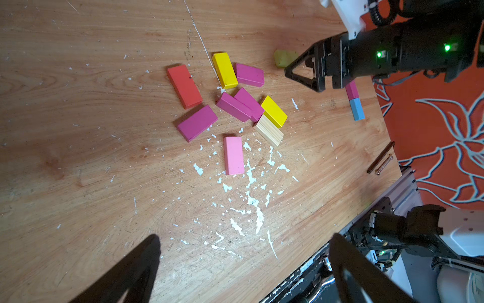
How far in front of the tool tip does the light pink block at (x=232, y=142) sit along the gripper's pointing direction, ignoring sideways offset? Around 196 mm.
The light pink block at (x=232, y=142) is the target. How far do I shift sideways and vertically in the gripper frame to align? 20 mm left; 35 mm down.
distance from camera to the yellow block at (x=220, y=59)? Around 300 mm.
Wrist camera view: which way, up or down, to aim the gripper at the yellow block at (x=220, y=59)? Up.
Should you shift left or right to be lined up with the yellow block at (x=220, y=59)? Left.
